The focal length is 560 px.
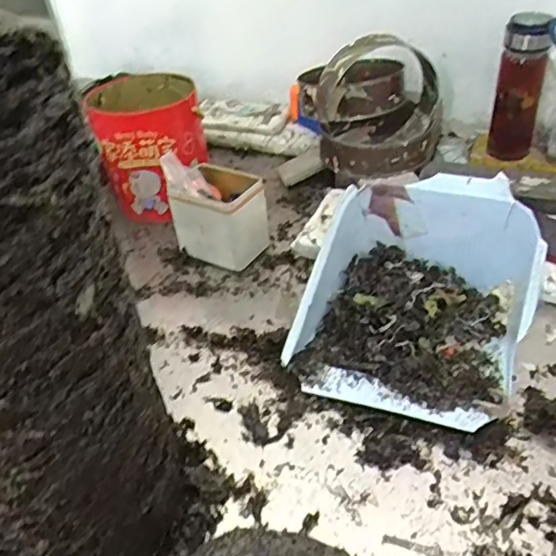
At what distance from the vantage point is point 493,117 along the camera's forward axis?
852 mm

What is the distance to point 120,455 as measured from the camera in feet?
1.260

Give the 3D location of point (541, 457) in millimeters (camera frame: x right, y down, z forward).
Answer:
(248, 169, 530)

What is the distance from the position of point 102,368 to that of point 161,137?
540 millimetres

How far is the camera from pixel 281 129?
39.56 inches

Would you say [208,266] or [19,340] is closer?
[19,340]

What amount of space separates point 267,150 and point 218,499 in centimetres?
65.9

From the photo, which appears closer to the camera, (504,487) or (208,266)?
(504,487)

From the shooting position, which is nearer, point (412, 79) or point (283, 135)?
point (412, 79)

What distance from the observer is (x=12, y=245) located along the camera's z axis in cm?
25.4

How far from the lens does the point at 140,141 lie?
80.6cm

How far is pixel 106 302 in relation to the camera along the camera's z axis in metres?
0.330

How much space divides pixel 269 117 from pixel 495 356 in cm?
60.9

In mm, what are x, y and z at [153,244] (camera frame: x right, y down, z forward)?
(-189, -52, 857)

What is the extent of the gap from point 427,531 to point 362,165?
1.663 feet

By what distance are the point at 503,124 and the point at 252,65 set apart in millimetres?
478

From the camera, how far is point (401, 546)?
478 mm

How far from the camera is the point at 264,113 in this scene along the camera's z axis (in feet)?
3.389

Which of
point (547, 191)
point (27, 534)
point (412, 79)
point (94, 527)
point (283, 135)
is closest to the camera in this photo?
point (27, 534)

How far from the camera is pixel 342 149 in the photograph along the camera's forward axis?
0.816 meters

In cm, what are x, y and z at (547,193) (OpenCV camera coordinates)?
(36.9, -11.6, 77.1)

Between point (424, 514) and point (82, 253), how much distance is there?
0.379 metres

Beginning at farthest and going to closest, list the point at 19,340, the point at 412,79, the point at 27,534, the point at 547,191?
the point at 412,79
the point at 547,191
the point at 27,534
the point at 19,340
